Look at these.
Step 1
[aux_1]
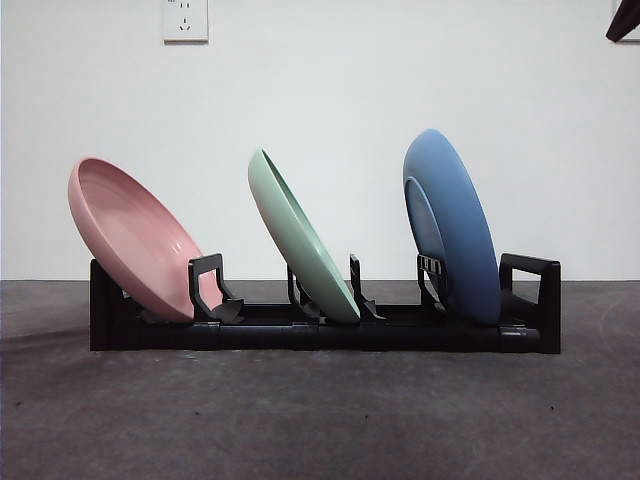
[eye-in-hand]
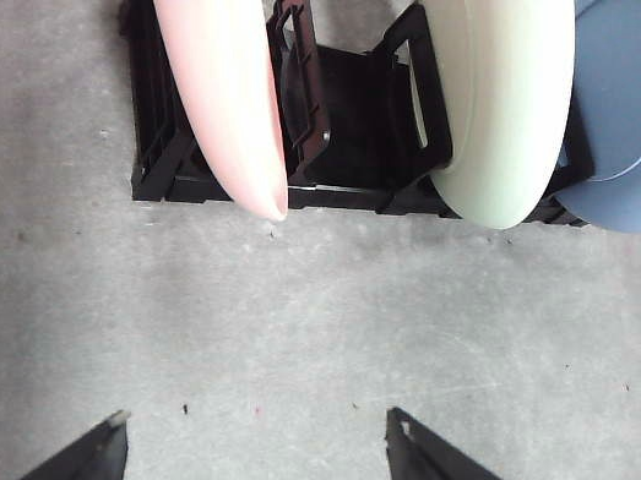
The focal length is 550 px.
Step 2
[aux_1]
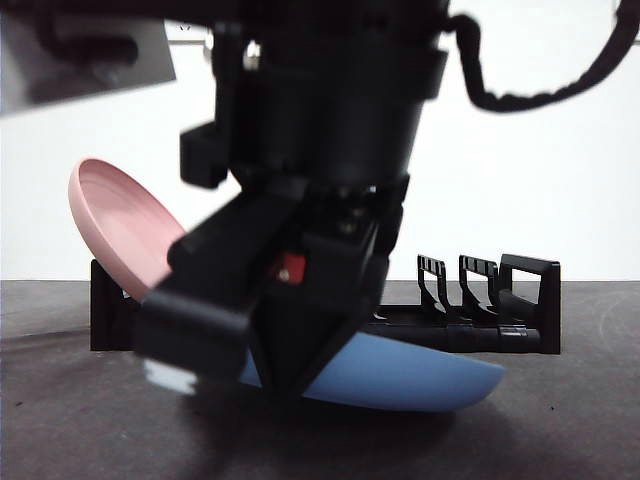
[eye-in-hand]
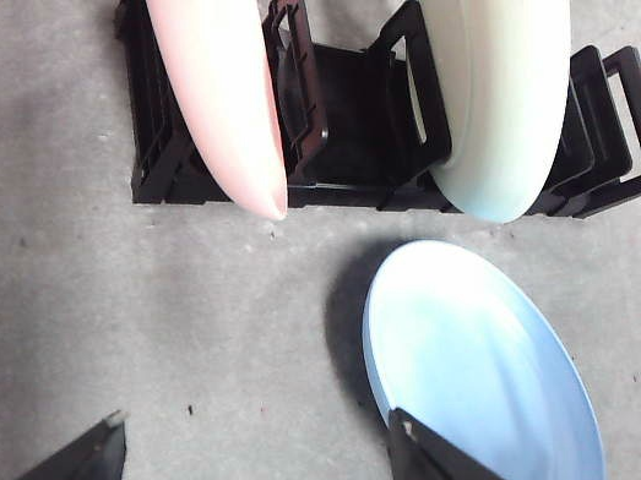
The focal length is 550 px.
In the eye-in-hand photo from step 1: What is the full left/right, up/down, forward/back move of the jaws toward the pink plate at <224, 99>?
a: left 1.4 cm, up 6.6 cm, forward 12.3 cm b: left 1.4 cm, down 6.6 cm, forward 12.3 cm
a
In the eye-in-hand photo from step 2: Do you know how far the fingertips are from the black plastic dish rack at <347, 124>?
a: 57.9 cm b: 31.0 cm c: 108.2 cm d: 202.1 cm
b
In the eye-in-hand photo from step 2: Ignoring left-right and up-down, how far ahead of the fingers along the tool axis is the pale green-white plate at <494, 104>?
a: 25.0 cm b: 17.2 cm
b
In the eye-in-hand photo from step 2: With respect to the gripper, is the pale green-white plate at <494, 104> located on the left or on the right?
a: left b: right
b
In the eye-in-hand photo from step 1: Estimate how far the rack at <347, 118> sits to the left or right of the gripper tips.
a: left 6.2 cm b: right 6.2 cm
b
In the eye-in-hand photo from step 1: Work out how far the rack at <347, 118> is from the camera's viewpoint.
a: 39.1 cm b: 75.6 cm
a
